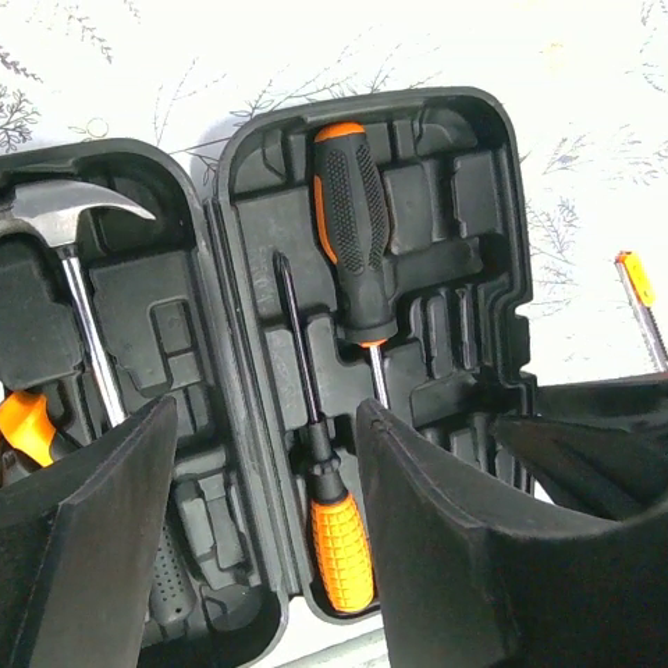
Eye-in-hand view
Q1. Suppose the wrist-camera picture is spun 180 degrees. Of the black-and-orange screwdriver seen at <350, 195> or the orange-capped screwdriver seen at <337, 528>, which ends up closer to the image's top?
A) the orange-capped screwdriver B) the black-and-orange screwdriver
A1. A

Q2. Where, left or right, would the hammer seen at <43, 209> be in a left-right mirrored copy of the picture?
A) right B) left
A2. A

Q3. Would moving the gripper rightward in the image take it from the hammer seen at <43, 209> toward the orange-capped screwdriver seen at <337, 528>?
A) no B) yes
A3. B

